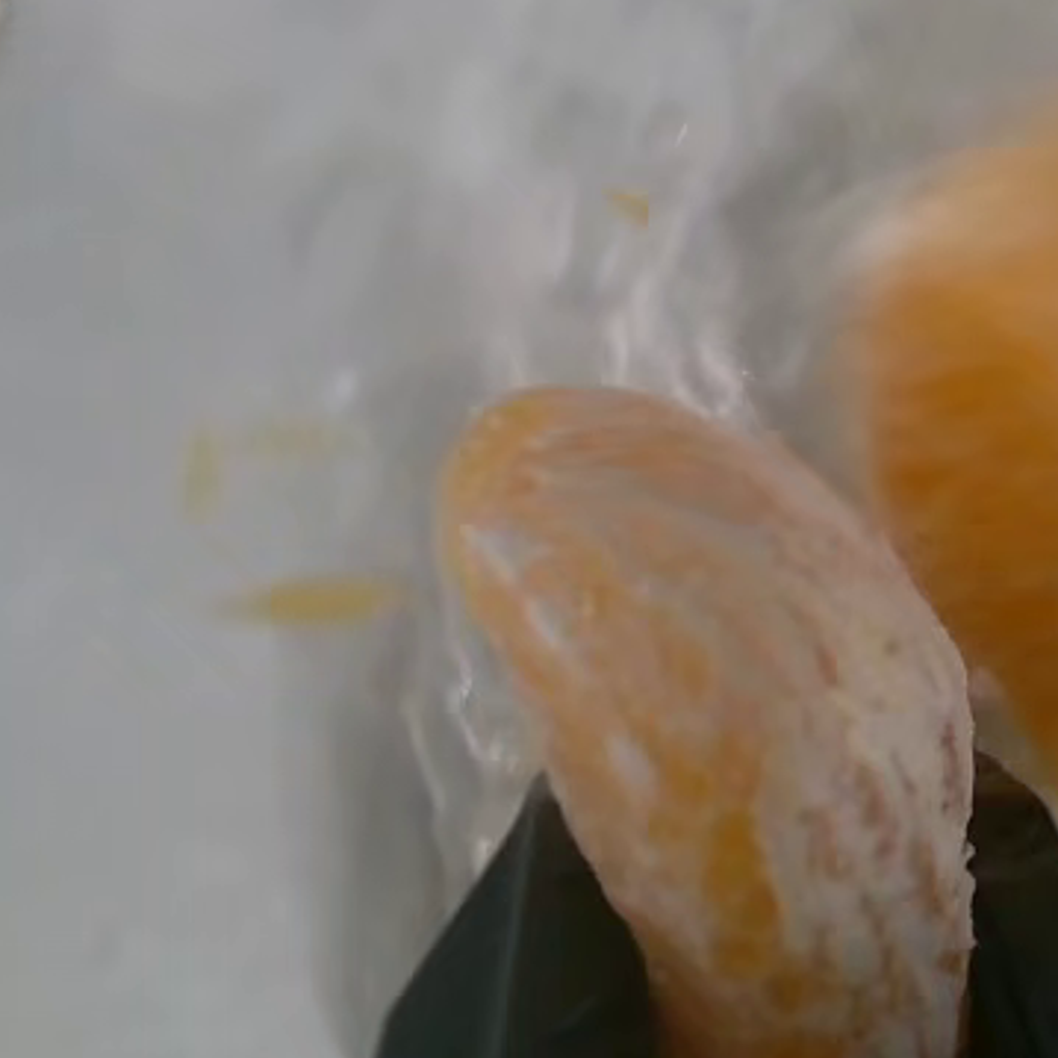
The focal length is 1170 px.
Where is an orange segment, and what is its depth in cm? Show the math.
Position in the image: (744, 688)
Endpoints: (596, 870), (971, 729)
Size in pixels = √((971 − 596)² + (870 − 729)²) = 401 px
Actual size ≈ 2.2 cm
Depth = focal length × actual size ÷ size in pixels = 1170 × 2.2 ÷ 401 = 6.4 cm
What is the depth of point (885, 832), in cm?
6.0
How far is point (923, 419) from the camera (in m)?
0.087
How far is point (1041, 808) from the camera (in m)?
0.074
